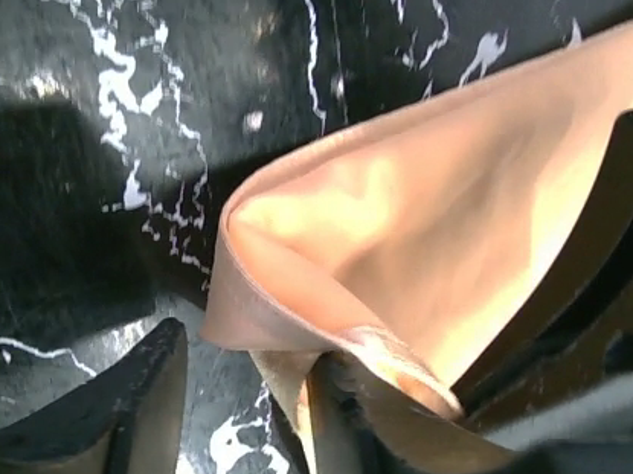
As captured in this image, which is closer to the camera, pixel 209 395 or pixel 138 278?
pixel 138 278

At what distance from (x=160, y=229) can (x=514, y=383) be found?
0.094 m

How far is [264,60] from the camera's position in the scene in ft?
0.500

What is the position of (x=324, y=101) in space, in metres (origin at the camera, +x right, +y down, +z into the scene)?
(0.002, -0.037, 0.165)

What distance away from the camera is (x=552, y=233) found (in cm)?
23.3

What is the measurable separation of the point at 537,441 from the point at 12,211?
5.21 inches

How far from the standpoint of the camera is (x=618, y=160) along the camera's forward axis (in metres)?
0.144

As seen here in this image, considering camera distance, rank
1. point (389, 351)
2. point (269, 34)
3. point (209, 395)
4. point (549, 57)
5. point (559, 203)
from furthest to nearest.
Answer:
point (559, 203) → point (549, 57) → point (209, 395) → point (269, 34) → point (389, 351)

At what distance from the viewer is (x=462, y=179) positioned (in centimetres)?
19.4

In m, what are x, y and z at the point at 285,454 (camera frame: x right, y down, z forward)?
(-0.010, 0.073, 0.196)

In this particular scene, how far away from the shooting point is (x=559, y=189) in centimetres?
22.7

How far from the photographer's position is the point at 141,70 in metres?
0.136

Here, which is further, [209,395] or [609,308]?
[209,395]

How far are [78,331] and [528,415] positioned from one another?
0.359 ft

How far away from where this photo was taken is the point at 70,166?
0.133 metres

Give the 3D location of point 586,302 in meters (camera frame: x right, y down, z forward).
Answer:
(0.062, 0.015, 0.144)

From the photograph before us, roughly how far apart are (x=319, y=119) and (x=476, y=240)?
76 millimetres

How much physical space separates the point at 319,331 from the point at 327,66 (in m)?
0.075

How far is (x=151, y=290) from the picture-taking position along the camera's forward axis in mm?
153

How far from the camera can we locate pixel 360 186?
0.165 metres

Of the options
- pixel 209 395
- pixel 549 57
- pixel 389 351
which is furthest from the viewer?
pixel 549 57

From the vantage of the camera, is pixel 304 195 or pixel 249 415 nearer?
pixel 304 195
